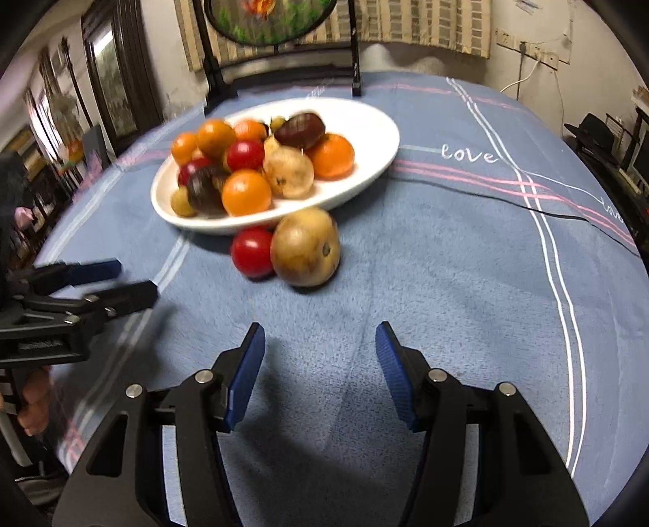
The camera depth at the spot at x=238, y=82 is 18.0 in.
Of the two, the spot at x=171, y=433 and the spot at x=443, y=102, the one nearest the camera is the spot at x=171, y=433.
The spot at x=479, y=86 has a depth from the camera of 16.2 in.
